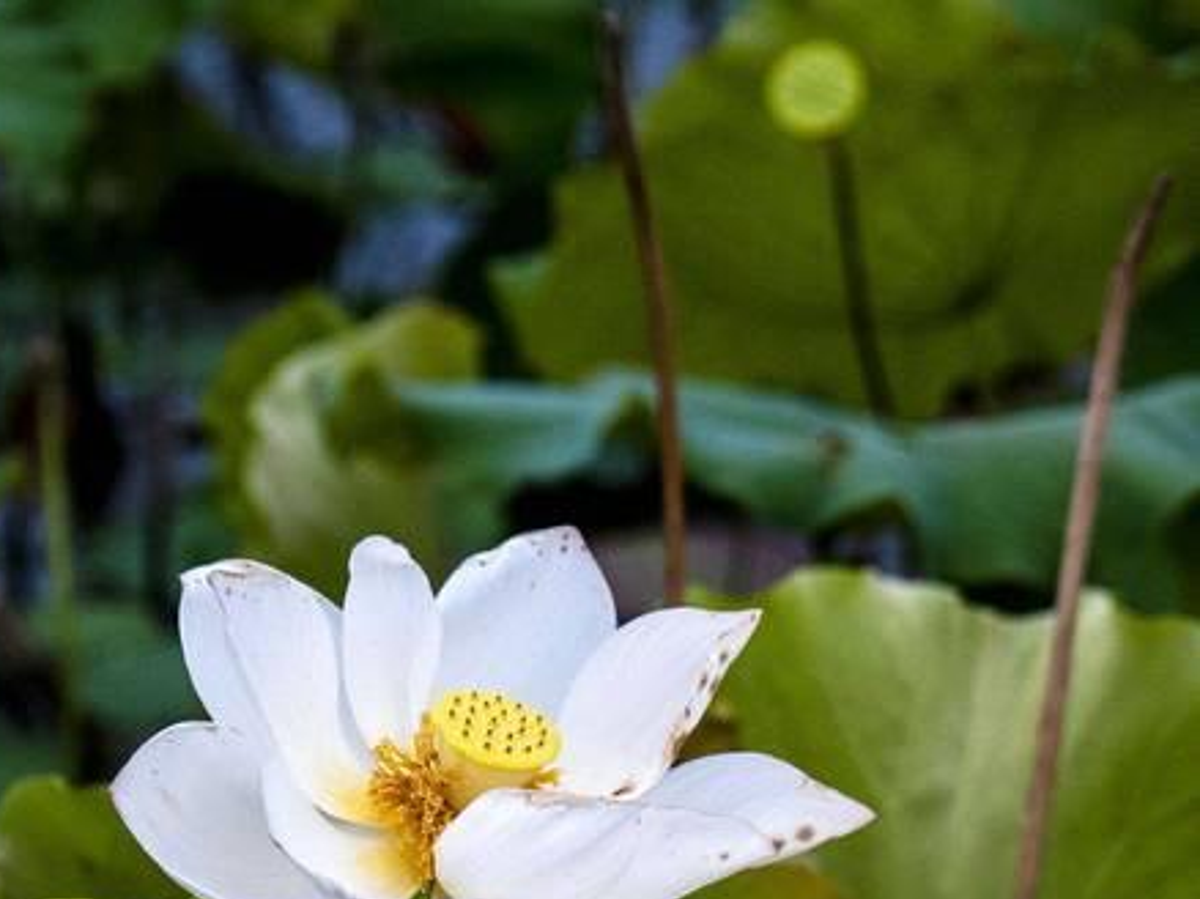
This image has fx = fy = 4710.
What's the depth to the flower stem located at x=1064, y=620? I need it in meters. I'd estimate 1.443 meters.
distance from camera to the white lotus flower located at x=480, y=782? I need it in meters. Looks like 1.161 meters.
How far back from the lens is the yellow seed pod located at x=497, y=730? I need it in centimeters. About 117.3 centimeters from the camera.
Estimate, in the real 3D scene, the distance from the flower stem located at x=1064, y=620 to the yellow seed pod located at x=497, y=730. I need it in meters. The distance is about 0.323 meters.
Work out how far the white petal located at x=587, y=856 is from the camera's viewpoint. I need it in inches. 43.2 inches from the camera.
